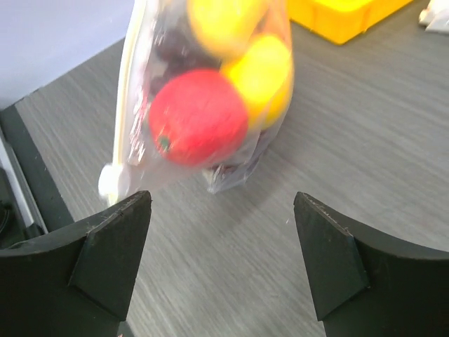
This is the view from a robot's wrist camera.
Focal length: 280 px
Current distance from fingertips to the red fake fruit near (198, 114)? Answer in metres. About 0.059 meters from the red fake fruit near (198, 114).
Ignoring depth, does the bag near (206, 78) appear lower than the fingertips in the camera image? No.
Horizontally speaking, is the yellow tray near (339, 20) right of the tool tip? yes
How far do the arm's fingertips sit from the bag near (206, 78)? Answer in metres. Close to 0.086 meters.
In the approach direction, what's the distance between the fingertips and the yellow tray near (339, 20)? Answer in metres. Estimated 0.295 meters.
